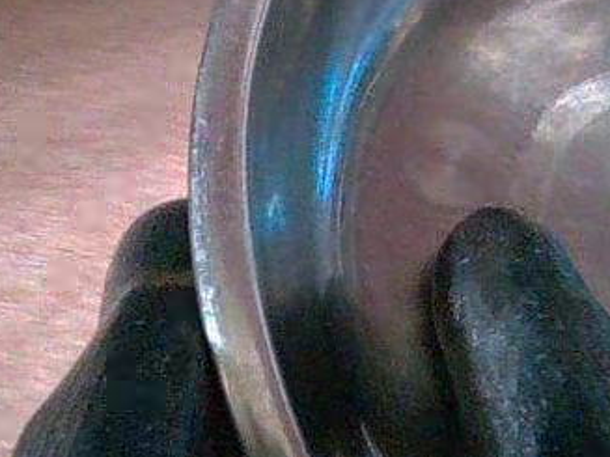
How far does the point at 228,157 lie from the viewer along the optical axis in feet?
0.236

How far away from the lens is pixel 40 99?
0.419 feet

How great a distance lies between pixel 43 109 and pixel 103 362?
75 mm

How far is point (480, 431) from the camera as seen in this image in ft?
0.222

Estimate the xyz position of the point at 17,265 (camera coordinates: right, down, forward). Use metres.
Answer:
(-0.042, 0.005, 0.108)

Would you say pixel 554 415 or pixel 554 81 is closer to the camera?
pixel 554 415

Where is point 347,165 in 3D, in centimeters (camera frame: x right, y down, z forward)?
(0.6, -0.9, 10.8)

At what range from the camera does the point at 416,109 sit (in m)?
0.118

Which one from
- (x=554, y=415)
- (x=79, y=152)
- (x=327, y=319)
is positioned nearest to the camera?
(x=554, y=415)

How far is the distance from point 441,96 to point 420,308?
0.125 feet

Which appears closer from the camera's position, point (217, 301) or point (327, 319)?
point (217, 301)

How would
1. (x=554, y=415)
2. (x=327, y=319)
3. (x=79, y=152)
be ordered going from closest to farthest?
1. (x=554, y=415)
2. (x=327, y=319)
3. (x=79, y=152)

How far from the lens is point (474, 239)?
0.085 metres

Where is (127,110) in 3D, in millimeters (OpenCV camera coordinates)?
(-31, -20, 129)

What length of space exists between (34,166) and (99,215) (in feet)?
0.048

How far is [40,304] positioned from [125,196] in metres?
0.022

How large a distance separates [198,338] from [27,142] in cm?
7.0

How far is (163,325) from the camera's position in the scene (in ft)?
0.221

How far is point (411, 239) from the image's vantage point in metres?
0.107

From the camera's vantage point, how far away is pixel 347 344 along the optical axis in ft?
0.309

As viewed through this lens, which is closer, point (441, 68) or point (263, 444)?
point (263, 444)

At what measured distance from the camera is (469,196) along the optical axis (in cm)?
11.5
